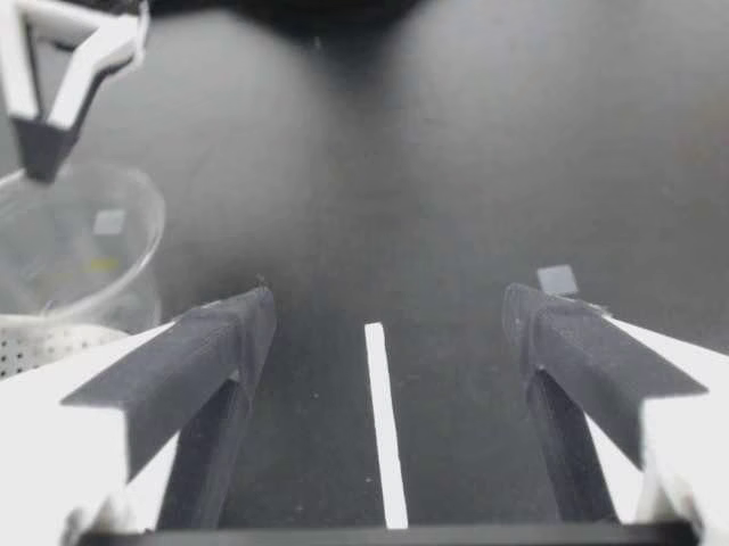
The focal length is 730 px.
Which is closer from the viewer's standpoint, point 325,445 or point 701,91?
point 325,445

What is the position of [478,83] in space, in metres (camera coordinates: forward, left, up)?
(0.485, -0.061, 0.124)

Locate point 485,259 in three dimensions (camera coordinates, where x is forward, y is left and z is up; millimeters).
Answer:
(409, -55, 5)

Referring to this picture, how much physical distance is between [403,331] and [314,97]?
0.19 metres

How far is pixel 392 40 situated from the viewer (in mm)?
517

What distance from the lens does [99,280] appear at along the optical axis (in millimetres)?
414

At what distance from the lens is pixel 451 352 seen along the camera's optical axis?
379 millimetres

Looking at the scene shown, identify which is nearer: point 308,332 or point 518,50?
point 308,332

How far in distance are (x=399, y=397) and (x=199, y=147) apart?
221 mm

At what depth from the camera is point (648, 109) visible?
460mm

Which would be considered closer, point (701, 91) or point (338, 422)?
point (338, 422)

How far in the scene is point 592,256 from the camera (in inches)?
15.93

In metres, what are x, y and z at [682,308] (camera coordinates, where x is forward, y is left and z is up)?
(0.382, -0.155, -0.021)

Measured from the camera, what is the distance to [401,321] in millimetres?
392

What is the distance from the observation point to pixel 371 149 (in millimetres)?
461

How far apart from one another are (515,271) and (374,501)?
0.15 metres

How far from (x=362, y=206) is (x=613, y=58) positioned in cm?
20.3

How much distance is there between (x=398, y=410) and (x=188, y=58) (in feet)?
1.02

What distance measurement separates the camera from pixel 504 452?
348 mm

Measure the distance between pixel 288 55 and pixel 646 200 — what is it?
10.46 inches

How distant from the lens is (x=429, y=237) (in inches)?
16.54
